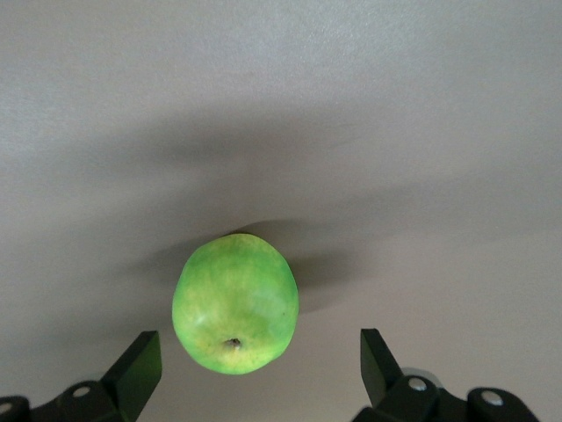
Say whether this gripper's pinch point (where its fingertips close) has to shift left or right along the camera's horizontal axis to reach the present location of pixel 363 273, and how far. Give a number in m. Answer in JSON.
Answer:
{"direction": "right", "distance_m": 0.070}

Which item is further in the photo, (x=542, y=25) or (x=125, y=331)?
(x=125, y=331)

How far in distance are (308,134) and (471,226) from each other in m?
0.132

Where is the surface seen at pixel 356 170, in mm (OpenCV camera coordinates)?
(48, -27, 222)

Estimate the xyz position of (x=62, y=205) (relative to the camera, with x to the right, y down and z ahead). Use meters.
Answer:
(-0.149, -0.005, 0.227)

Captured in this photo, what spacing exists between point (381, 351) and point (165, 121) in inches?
6.87

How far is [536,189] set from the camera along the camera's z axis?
228 millimetres

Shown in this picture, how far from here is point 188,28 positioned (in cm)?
19.1

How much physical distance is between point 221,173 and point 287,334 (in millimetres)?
108

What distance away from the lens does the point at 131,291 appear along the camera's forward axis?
9.93 inches

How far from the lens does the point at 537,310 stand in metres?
0.263

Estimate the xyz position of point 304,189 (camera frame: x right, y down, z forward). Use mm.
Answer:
(14, -15, 226)

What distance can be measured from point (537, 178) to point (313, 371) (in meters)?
0.219

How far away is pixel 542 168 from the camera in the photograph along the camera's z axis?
22.2cm

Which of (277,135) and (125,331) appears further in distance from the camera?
(125,331)

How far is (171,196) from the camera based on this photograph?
0.227 meters

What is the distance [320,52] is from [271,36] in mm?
30

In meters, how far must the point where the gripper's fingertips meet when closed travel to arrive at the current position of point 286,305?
0.038

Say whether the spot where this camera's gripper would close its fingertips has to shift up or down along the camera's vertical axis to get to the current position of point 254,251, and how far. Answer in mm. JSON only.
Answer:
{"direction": "up", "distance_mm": 35}

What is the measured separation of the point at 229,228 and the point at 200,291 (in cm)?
5.8

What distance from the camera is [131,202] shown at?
0.228m

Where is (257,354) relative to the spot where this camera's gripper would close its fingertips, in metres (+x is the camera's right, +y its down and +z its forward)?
(-0.004, 0.021, 0.030)

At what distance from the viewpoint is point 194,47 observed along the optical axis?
0.194 metres

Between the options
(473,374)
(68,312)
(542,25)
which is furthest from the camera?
(473,374)

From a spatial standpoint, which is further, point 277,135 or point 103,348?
point 103,348

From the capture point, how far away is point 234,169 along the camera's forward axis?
22.0 centimetres

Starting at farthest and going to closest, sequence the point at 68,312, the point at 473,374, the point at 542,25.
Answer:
the point at 473,374
the point at 68,312
the point at 542,25
